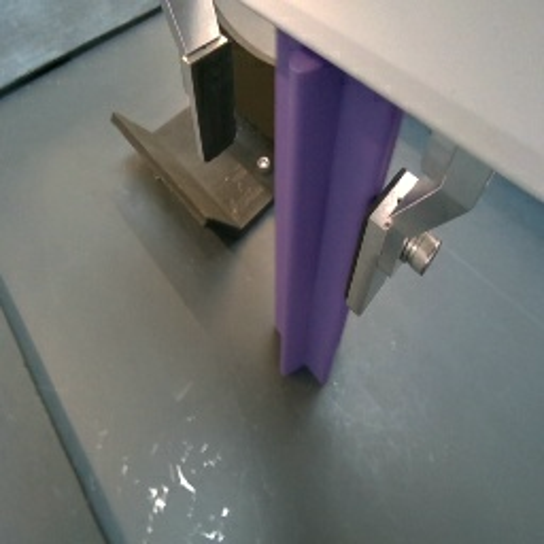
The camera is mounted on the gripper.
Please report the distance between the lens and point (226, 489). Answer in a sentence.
From the viewpoint of this photo, point (226, 489) is 17.6 centimeters away.
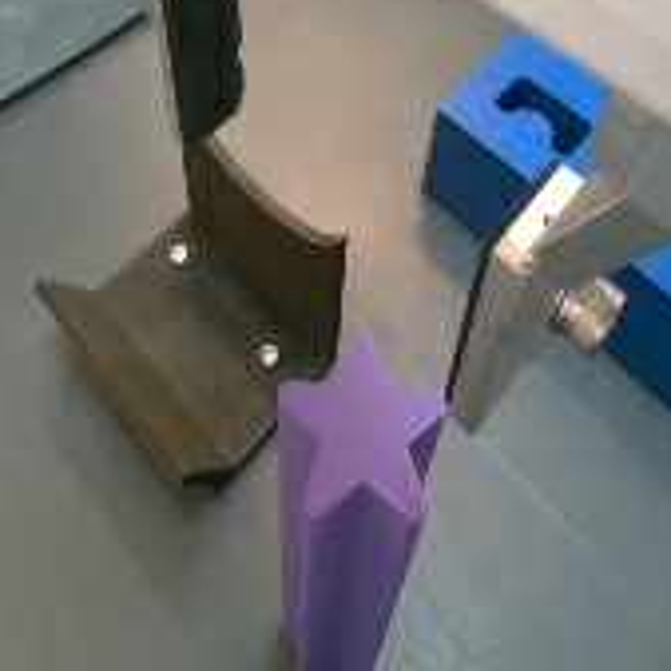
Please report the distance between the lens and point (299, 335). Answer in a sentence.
From the viewpoint of this photo, point (299, 335) is 34.0 centimeters away.
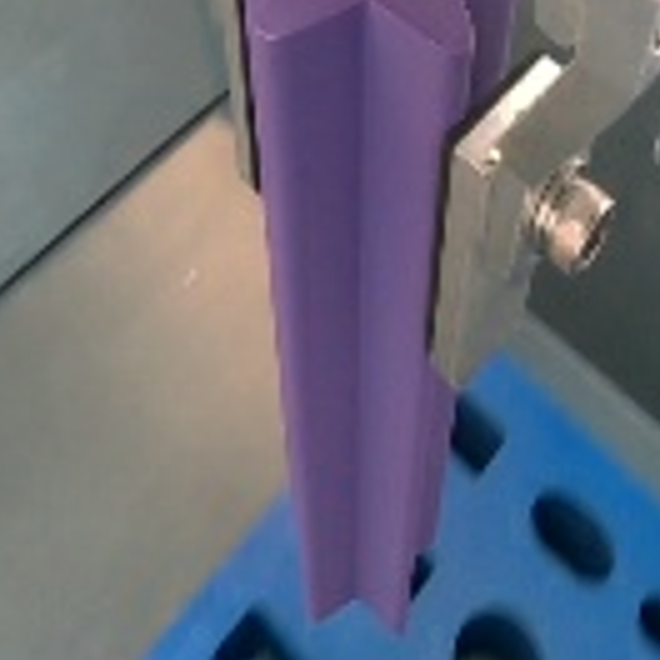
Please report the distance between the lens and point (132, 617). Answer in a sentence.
From the viewpoint of this photo, point (132, 617) is 41.8 centimeters away.
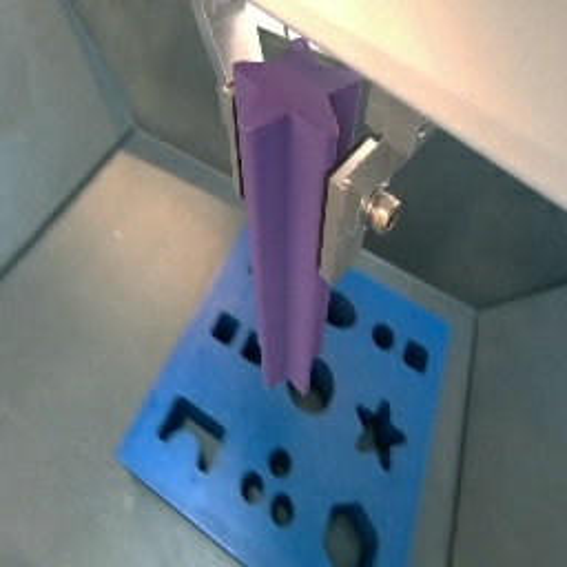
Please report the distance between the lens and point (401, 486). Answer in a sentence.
From the viewpoint of this photo, point (401, 486) is 27.9 centimeters away.
